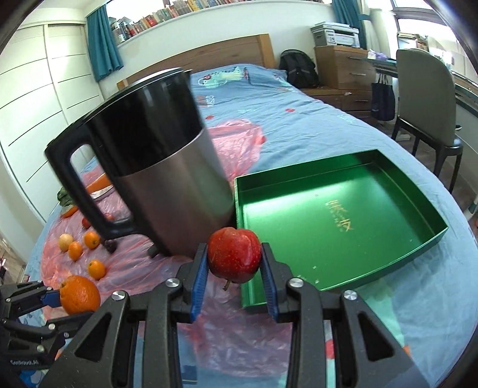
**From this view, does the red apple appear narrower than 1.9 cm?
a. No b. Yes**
a

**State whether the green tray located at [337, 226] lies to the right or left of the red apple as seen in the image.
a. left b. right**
b

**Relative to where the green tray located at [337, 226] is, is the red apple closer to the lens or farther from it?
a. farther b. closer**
b

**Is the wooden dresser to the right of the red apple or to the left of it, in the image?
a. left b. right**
b

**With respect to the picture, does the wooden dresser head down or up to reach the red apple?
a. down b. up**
a

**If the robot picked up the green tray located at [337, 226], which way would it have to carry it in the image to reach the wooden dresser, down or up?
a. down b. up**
b

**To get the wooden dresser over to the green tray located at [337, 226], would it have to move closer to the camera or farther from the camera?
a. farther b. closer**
b

